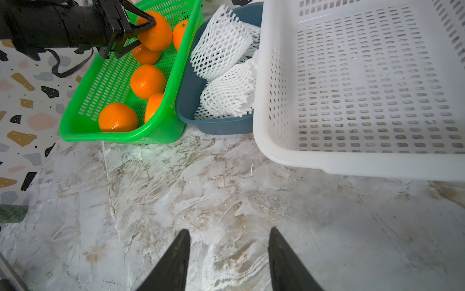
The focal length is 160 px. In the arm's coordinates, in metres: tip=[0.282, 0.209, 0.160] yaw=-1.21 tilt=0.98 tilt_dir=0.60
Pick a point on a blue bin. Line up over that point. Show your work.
Blue bin: at (236, 125)
Spot straight below the gripper: (267, 236)
Offset right in the image ≈ -0.025 m
Offset up in the image ≈ 0.141 m
Image right, in the arm's axes = (cos(yaw), sin(yaw)) = (cos(-1.21), sin(-1.21)) = (0.353, -0.936)
Image up, in the arm's axes = (-sin(yaw), cos(yaw)) = (0.936, 0.353)
Move = offset right × image right + offset up × image up = -0.025 × (0.353, -0.936) + 0.141 × (0.936, 0.353) = (0.123, 0.073) m
Goal = tip + move = (0.282, 0.209) + (0.123, 0.073) = (0.405, 0.282) m
Length of the move = √(0.123² + 0.073²) = 0.143 m
Already lined up (within 0.02 m)? 0.143 ≥ 0.02, so no
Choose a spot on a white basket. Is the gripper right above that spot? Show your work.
White basket: at (360, 75)
Spot straight below the gripper: (267, 236)
Offset right in the image ≈ 0.167 m
Offset up in the image ≈ 0.206 m
Image right, in the arm's axes = (cos(yaw), sin(yaw)) = (cos(-1.21), sin(-1.21)) = (0.353, -0.936)
Image up, in the arm's axes = (-sin(yaw), cos(yaw)) = (0.936, 0.353)
Move = offset right × image right + offset up × image up = 0.167 × (0.353, -0.936) + 0.206 × (0.936, 0.353) = (0.252, -0.084) m
Goal = tip + move = (0.282, 0.209) + (0.252, -0.084) = (0.534, 0.125) m
Length of the move = √(0.252² + (-0.084)²) = 0.266 m
Lined up (within 0.02 m)? 0.266 ≥ 0.02, so no
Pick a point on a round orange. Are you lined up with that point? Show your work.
Round orange: at (117, 117)
Spot straight below the gripper: (267, 236)
Offset right in the image ≈ -0.275 m
Offset up in the image ≈ 0.201 m
Image right, in the arm's axes = (cos(yaw), sin(yaw)) = (cos(-1.21), sin(-1.21)) = (0.353, -0.936)
Image up, in the arm's axes = (-sin(yaw), cos(yaw)) = (0.936, 0.353)
Move = offset right × image right + offset up × image up = -0.275 × (0.353, -0.936) + 0.201 × (0.936, 0.353) = (0.091, 0.328) m
Goal = tip + move = (0.282, 0.209) + (0.091, 0.328) = (0.373, 0.537) m
Length of the move = √(0.091² + 0.328²) = 0.340 m
Lined up (within 0.02 m)? 0.340 ≥ 0.02, so no
